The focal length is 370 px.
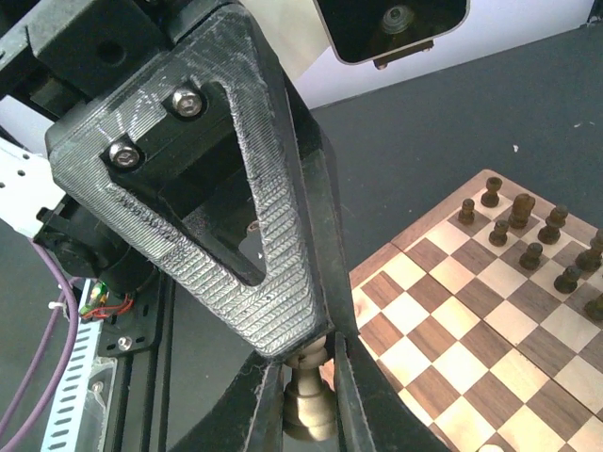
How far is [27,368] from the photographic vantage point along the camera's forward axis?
422mm

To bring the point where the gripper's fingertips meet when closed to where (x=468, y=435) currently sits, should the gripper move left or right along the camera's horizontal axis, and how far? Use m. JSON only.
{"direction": "right", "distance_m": 0.121}

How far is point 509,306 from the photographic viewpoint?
12.22 inches

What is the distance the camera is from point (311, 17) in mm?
129

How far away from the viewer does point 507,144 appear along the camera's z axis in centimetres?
44.9

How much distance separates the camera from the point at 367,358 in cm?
7.6

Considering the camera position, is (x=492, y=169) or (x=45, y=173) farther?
(x=492, y=169)

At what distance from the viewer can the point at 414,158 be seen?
0.473 m

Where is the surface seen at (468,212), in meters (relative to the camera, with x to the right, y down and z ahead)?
(0.167, -0.014, 0.358)

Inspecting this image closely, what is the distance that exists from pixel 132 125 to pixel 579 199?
442 mm

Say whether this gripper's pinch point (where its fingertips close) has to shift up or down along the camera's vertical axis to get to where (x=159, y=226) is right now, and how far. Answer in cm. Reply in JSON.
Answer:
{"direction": "up", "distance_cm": 3.3}

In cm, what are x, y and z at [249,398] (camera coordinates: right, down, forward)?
(-0.8, 2.9, 6.1)

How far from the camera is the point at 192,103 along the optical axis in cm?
9.0

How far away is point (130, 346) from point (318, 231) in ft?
1.201

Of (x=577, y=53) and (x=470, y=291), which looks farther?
(x=577, y=53)

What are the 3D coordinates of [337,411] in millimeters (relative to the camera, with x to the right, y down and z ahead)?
(10, 45, 89)

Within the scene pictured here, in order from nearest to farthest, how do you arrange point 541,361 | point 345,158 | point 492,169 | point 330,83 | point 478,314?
point 541,361 → point 478,314 → point 492,169 → point 345,158 → point 330,83

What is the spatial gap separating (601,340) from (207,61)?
0.342 meters

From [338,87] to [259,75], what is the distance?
23.67 inches

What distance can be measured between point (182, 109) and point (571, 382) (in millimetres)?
323

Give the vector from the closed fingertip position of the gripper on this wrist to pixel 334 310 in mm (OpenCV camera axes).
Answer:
(7, -11, 2)

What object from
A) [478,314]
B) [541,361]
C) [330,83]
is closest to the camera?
[541,361]

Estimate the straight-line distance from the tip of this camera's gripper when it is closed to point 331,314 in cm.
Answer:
1.2

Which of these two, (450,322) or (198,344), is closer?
(450,322)

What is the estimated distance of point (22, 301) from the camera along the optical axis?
1.607 feet

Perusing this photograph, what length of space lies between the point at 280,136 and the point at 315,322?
1.62 inches

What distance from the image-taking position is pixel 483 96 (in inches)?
20.15
